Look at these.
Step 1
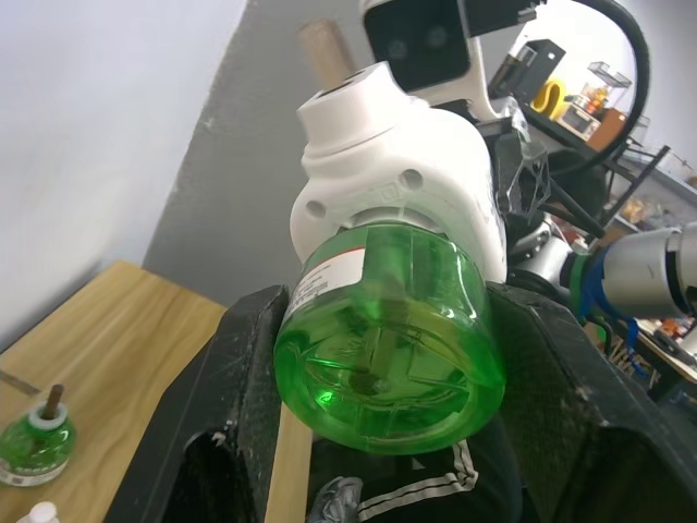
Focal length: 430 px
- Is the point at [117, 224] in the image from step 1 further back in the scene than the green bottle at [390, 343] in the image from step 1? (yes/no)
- yes
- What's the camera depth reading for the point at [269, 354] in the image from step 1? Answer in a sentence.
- It's roughly 8.0 centimeters from the lens.
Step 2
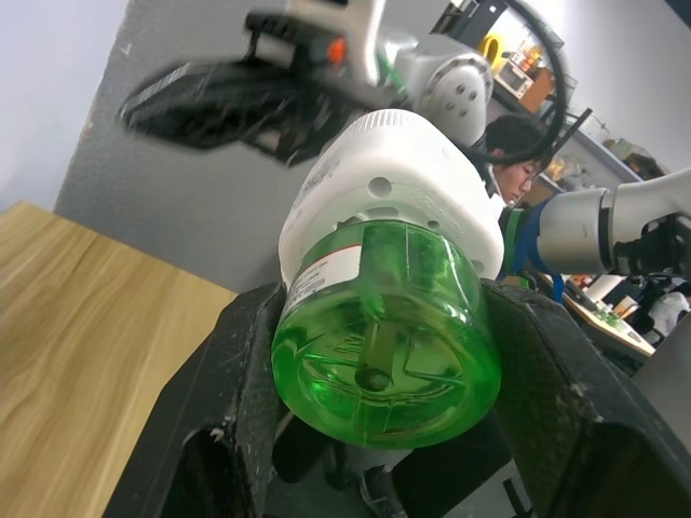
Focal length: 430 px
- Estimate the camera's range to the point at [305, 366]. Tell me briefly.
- About 8.1 centimeters.
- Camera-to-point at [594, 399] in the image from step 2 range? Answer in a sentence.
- That's 5.9 centimeters.
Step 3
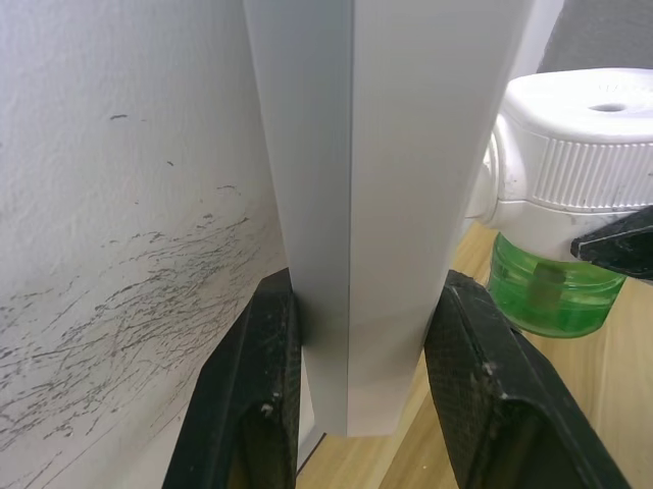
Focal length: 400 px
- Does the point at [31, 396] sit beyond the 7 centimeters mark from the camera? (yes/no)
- yes
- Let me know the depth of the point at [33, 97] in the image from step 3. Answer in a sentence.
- I'd say 6.5 centimeters.
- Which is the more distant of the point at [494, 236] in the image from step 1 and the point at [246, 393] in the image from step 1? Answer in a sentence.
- The point at [494, 236] in the image from step 1 is further.
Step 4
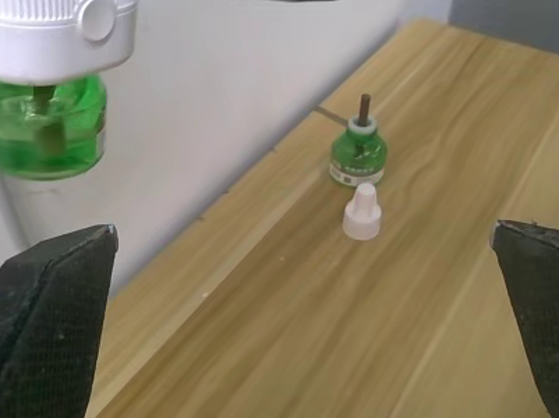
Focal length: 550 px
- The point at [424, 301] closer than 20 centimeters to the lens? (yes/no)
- no
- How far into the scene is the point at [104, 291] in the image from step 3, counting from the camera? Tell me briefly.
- About 9.3 centimeters.
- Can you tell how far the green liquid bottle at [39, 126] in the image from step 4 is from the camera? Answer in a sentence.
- I'd say 17.3 centimeters.
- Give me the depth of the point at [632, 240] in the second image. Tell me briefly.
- 27.1 centimeters, roughly.
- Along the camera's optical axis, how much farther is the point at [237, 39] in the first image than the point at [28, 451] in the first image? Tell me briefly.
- About 30.6 centimeters further away.
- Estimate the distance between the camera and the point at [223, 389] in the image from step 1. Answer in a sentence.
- Its depth is about 6.3 centimeters.
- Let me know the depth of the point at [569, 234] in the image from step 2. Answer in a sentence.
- I'd say 29.8 centimeters.
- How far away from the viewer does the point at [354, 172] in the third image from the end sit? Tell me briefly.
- Estimated at 9.9 centimeters.
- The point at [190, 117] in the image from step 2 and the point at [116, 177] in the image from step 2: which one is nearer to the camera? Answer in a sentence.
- The nearer one is the point at [190, 117] in the image from step 2.
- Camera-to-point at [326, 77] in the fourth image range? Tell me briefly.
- Maybe 53.4 centimeters.
